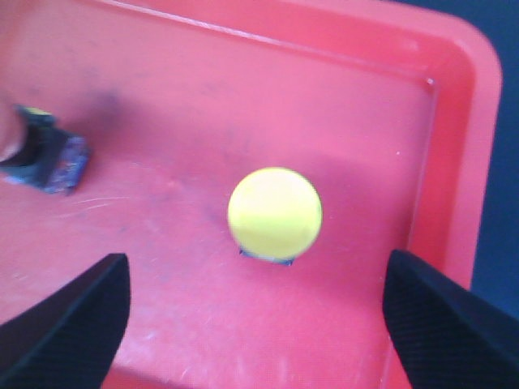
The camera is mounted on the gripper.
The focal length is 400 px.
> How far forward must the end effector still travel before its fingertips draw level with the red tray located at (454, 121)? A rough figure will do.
Still 13 cm.
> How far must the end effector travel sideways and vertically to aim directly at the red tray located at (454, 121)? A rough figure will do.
Shift it 12 cm right and 2 cm up.
